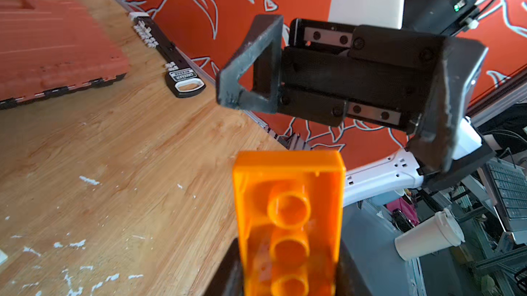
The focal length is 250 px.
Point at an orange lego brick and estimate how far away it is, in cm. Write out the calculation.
Position in the image: (288, 185)
Edge pixels: (238, 239), (339, 239)
Span in pixels = 339 - 238 = 101 px
Actual span ≈ 3.2 cm
Distance = focal length × actual span / span in pixels = 250 × 3.2 / 101 = 7.9 cm
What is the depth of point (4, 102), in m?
0.359
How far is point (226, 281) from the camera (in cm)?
7.2
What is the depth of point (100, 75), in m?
0.466
